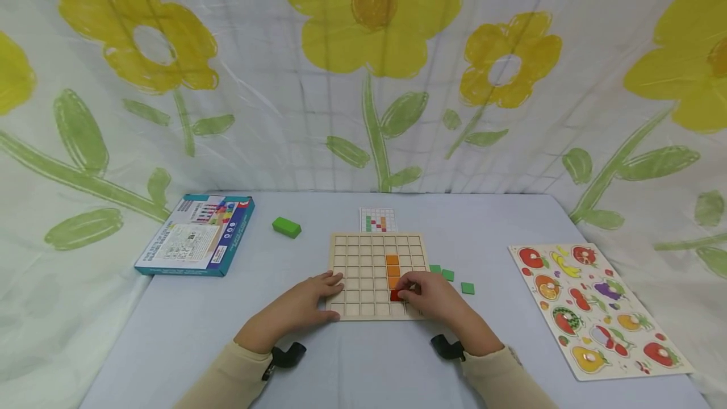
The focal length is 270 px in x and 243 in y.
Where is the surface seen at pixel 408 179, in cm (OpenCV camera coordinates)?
(10.6, -7.4, 70.2)

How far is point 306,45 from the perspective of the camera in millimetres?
455

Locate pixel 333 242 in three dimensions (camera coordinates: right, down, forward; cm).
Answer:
(-8.0, 9.7, 62.8)

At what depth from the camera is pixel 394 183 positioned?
28.19 inches

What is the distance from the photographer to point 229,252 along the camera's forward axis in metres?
0.573

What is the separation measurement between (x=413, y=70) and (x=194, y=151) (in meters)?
0.491

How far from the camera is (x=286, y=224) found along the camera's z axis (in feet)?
2.064

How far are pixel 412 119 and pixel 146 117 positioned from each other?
0.496m

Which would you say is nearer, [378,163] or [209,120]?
[209,120]

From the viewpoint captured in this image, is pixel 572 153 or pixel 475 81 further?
pixel 572 153

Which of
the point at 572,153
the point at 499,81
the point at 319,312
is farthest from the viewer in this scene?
the point at 572,153

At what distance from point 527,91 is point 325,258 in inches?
22.26

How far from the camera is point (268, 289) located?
518 mm

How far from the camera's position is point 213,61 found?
460 mm

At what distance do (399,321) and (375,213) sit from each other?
29.6 cm

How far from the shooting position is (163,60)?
0.449 m

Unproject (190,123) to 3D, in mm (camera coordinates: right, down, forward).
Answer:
(-358, -182, 542)

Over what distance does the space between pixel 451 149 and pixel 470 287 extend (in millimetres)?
357

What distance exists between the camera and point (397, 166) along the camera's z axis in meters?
0.669

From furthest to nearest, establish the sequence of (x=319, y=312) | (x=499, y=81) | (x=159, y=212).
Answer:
(x=159, y=212) → (x=499, y=81) → (x=319, y=312)

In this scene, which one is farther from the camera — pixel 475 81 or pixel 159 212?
pixel 159 212

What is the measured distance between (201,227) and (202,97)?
0.305 meters

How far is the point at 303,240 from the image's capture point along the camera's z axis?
0.627 m
